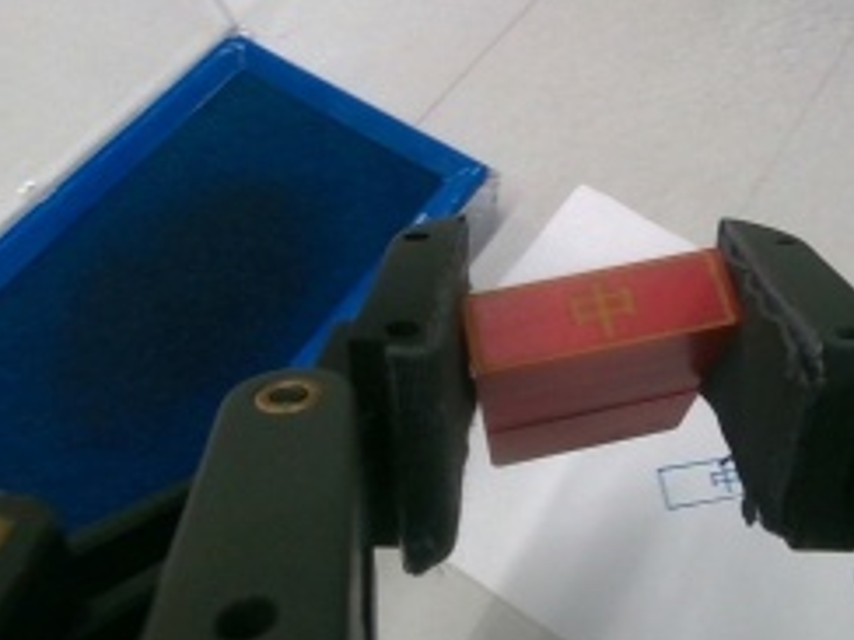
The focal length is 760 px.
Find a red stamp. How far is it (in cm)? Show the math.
Location: (593, 351)
Endpoints: (472, 382), (733, 330)
Span in pixels = √((733 − 472)² + (382 − 330)²) = 266 px
Actual span ≈ 3.5 cm
Depth = focal length × actual span / span in pixels = 760 × 3.5 / 266 = 10.0 cm
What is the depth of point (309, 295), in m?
0.17
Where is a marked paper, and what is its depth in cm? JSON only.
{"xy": [638, 547], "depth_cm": 16.9}
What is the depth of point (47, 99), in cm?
21.2
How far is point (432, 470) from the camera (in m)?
0.09
